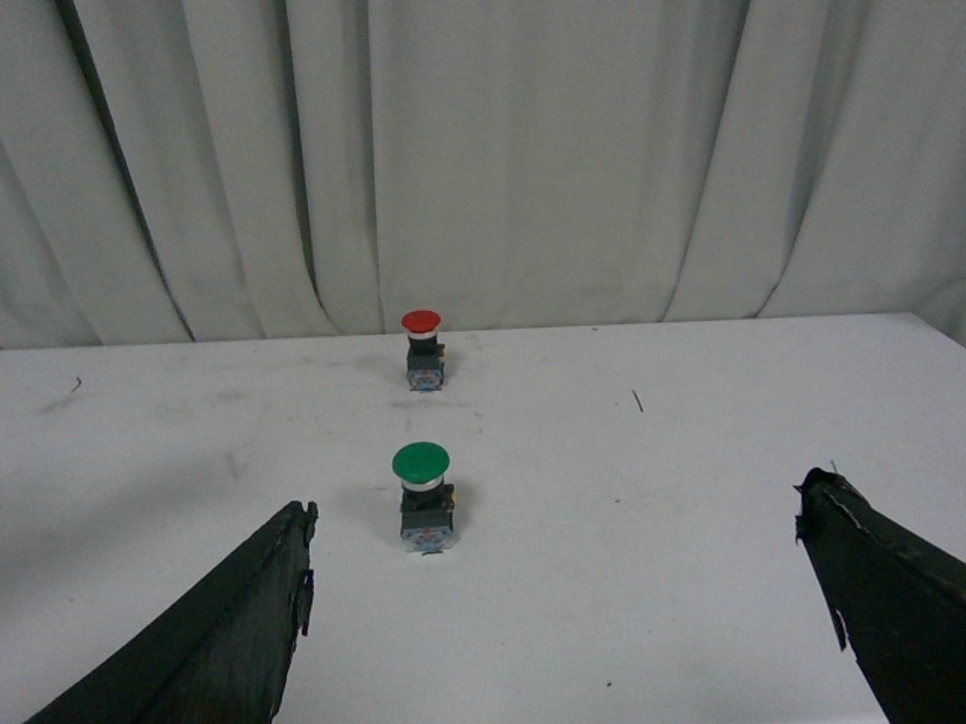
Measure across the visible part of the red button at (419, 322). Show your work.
Physical size: about 3.6 cm
Edges: (402, 322), (439, 322)
Size in the image = 439 - 402 = 37 px
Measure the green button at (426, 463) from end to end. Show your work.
Physical size: about 3.7 cm
Edges: (393, 463), (449, 463)
Size in the image = 449 - 393 = 56 px
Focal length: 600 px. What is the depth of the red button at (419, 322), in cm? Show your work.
Distance = focal length * physical size / size in the image = 600 * 3.6 / 37 = 58.4 cm
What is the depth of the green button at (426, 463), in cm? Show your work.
Distance = focal length * physical size / size in the image = 600 * 3.7 / 56 = 39.6 cm
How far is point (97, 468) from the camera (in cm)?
52.0
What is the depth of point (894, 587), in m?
0.079
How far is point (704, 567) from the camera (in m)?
0.412
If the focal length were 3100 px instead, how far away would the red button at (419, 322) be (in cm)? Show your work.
Distance = focal length * physical size / size in the image = 3100 * 3.6 / 37 = 301.6 cm
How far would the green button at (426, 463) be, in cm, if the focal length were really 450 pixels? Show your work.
Distance = focal length * physical size / size in the image = 450 * 3.7 / 56 = 29.7 cm
